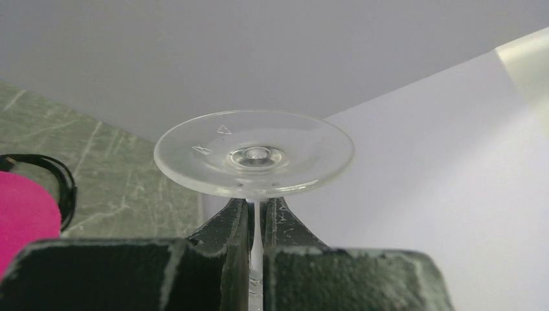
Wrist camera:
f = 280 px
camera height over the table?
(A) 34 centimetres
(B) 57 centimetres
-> B
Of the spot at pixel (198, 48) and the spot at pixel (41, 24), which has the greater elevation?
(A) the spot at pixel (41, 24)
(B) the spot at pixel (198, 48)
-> B
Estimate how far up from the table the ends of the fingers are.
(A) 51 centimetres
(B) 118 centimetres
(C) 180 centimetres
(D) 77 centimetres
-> A
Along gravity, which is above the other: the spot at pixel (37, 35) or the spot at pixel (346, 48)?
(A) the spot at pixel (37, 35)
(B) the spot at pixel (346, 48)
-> B
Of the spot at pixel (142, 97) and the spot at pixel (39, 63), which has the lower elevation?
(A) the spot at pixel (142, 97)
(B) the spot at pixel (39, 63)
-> B
